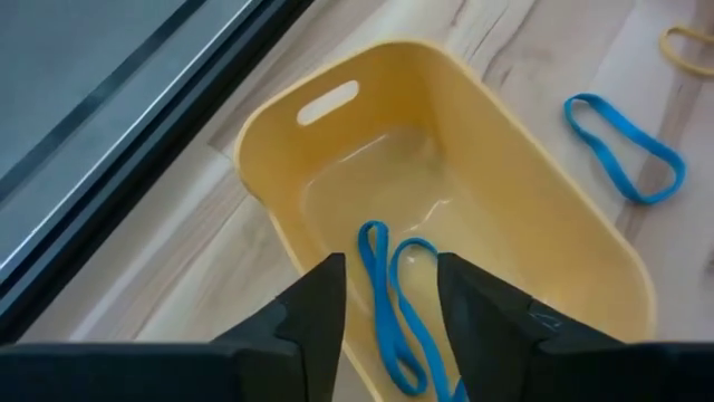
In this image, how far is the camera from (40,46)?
2.903ft

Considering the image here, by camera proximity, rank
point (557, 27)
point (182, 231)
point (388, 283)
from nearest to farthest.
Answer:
point (388, 283)
point (182, 231)
point (557, 27)

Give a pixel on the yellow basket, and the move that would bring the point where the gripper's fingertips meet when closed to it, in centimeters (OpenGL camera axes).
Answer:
(279, 112), offset (-4.5, 5.9, -4.7)

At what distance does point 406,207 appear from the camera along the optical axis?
19.2 centimetres

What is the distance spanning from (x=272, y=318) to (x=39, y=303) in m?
0.200

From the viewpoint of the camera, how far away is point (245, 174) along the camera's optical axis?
14.7 cm

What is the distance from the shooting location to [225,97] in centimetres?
22.6

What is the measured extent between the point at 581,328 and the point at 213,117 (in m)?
0.221

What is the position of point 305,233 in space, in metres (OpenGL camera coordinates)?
(-0.028, -0.015, -0.184)

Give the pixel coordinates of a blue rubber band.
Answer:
(384,304)

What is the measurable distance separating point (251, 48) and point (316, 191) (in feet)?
0.343

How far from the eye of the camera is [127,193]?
0.660 ft

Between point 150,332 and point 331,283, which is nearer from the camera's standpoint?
point 331,283

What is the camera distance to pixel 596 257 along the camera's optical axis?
13.6 centimetres

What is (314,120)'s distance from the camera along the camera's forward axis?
0.175m

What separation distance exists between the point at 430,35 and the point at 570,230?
155mm

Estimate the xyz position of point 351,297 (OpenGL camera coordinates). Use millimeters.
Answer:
(-4, -45, -176)

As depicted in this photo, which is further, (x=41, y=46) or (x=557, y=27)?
(x=41, y=46)

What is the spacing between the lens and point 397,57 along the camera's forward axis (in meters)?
0.163
